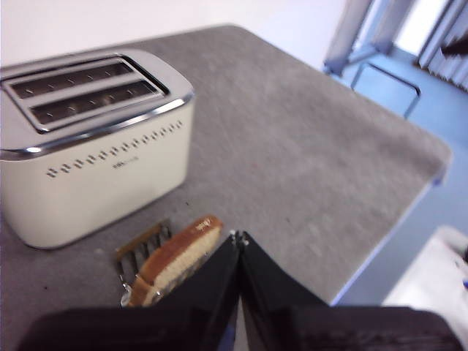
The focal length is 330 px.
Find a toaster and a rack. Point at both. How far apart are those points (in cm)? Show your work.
Toaster: at (91, 140), depth ≈ 34.8 cm
Rack: at (139, 248), depth ≈ 46.1 cm
Difference across the image ≈ 13.9 cm
Depth difference = 46.1 − 34.8 = 11.3 cm
Straight-line distance = √(difference across the image² + depth difference²) = √(13.9² + 11.3²) = 17.9 cm
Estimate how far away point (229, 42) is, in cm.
101.0
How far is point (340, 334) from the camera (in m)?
0.052
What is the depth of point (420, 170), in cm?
70.7
